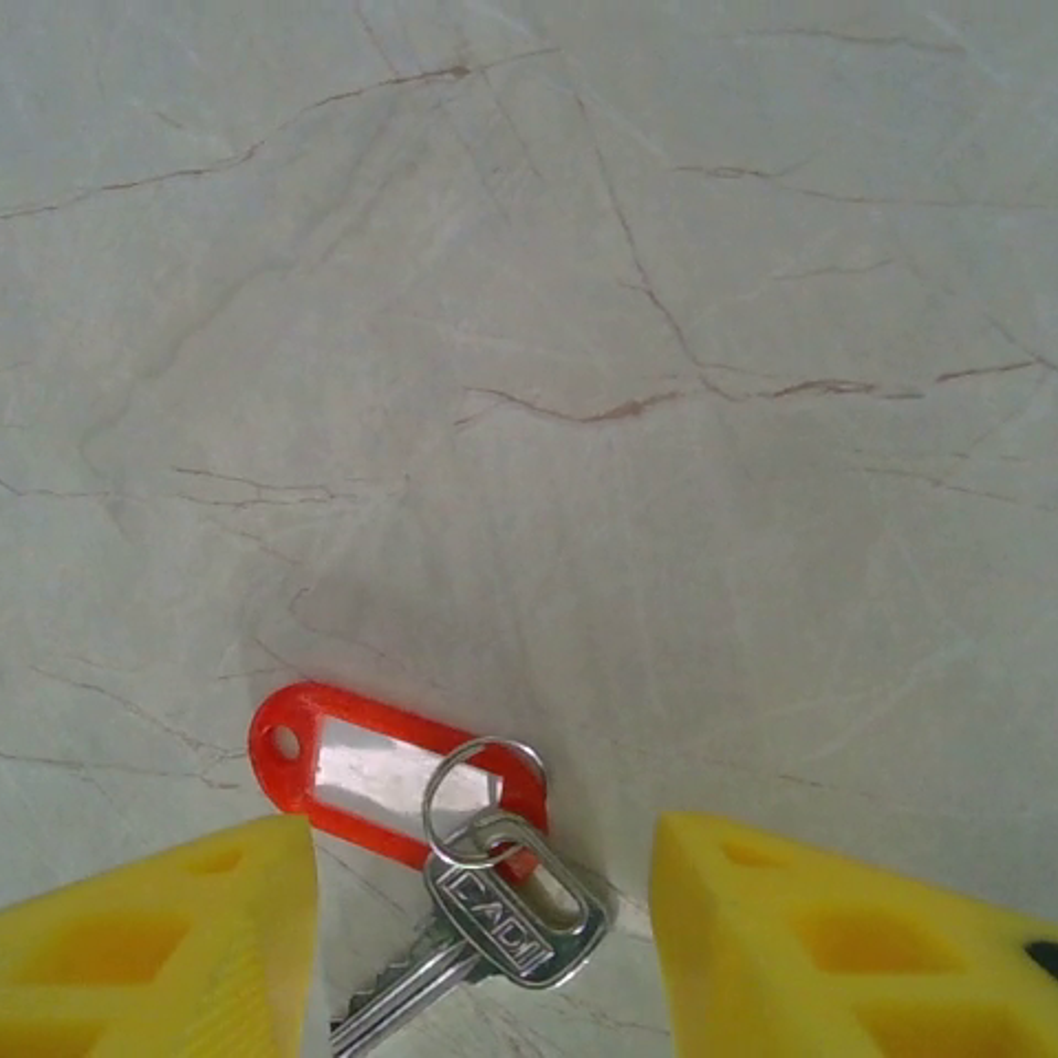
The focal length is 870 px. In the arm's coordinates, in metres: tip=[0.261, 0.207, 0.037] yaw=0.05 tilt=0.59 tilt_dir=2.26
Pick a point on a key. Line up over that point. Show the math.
Key: at (481, 922)
Going straight down, the gripper lands at: (553, 789)
Gap right in the picture ~ -0.010 m
Gap up in the picture ~ -0.020 m
Picture right, in the arm's axes = (cos(yaw), sin(yaw)) = (cos(0.05), sin(0.05)) = (0.999, 0.050)
Picture up, in the arm's axes = (-sin(yaw), cos(yaw)) = (-0.050, 0.999)
Move = gap right * picture right + gap up * picture up = -0.010 * (0.999, 0.050) + (-0.020) * (-0.050, 0.999) = (-0.009, -0.020) m
Goal = tip + move = (0.261, 0.207) + (-0.009, -0.020) = (0.252, 0.187) m
Length of the move = sqrt((-0.009)**2 + (-0.020)**2) = 0.022 m
Lined up before the move (within 0.02 m)? 0.022 >= 0.02, so no
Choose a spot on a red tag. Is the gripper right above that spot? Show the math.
Red tag: at (362, 768)
Going straight down, the gripper lands at: (553, 789)
Gap right in the picture ~ -0.029 m
Gap up in the picture ~ 0.000 m
Picture right, in the arm's axes = (cos(yaw), sin(yaw)) = (cos(0.05), sin(0.05)) = (0.999, 0.050)
Picture up, in the arm's axes = (-sin(yaw), cos(yaw)) = (-0.050, 0.999)
Move = gap right * picture right + gap up * picture up = -0.029 * (0.999, 0.050) + 0.000 * (-0.050, 0.999) = (-0.029, -0.001) m
Goal = tip + move = (0.261, 0.207) + (-0.029, -0.001) = (0.232, 0.206) m
Length of the move = sqrt((-0.029)**2 + (-0.001)**2) = 0.029 m
Lined up (within 0.02 m)? 0.029 >= 0.02, so no
